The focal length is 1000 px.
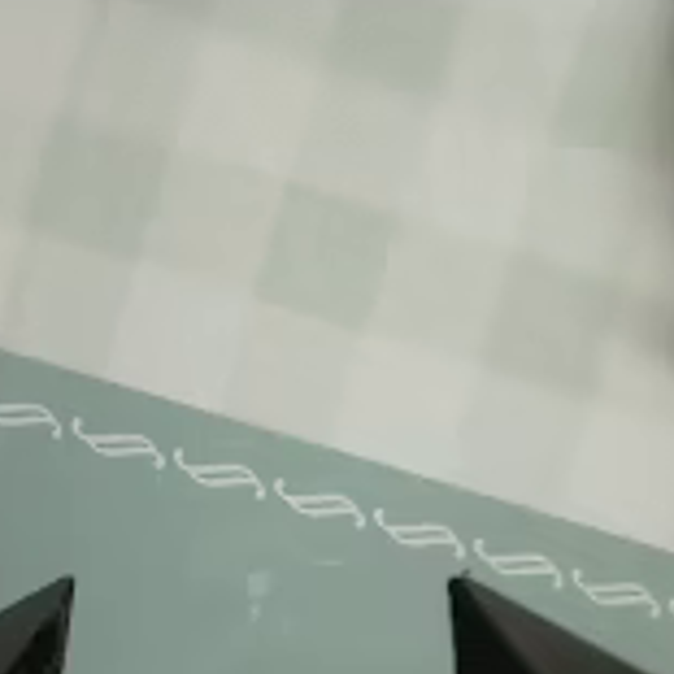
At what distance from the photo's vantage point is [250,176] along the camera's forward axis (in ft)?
1.097

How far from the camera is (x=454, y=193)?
34.2 cm

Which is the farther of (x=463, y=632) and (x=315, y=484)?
(x=315, y=484)

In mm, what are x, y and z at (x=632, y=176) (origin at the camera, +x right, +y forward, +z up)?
(98, 350, 53)

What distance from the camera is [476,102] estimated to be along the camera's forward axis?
343mm

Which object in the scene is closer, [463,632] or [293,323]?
[463,632]

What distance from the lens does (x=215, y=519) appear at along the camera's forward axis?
331 mm

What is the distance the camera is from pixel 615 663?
0.153 metres

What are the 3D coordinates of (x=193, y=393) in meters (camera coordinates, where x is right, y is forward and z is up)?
(-0.048, 0.331, -0.019)

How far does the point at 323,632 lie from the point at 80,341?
12.9 cm

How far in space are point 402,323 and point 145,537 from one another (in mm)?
112

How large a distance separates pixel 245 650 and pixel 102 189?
0.162 m

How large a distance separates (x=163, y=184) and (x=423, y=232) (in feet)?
0.290

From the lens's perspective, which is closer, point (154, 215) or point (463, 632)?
point (463, 632)

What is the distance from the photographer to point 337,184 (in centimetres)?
33.8

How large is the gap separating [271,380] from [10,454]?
91 mm

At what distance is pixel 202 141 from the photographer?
33.3cm

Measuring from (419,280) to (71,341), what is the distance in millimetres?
118

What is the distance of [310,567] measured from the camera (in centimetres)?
33.5

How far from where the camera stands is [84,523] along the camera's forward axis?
0.326 meters

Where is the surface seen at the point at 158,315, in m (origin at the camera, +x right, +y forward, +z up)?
(-0.059, 0.330, 0.007)
